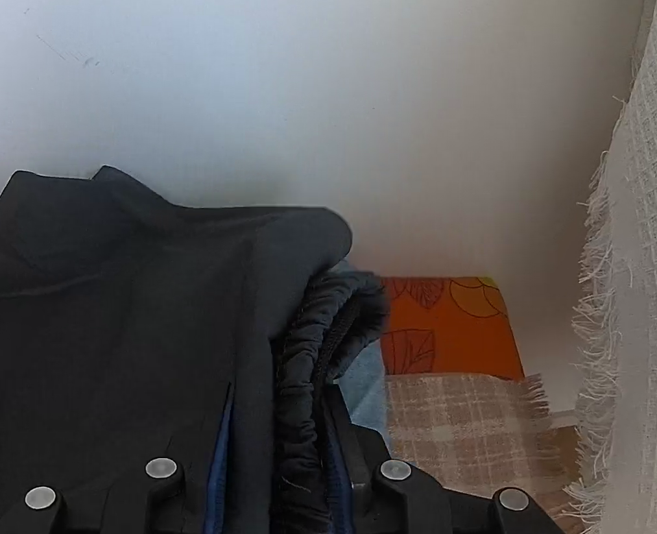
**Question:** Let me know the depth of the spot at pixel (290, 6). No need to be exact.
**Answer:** 17 cm

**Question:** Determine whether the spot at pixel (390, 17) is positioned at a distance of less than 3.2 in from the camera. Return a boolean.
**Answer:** false

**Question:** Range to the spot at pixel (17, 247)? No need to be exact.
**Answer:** 17 cm

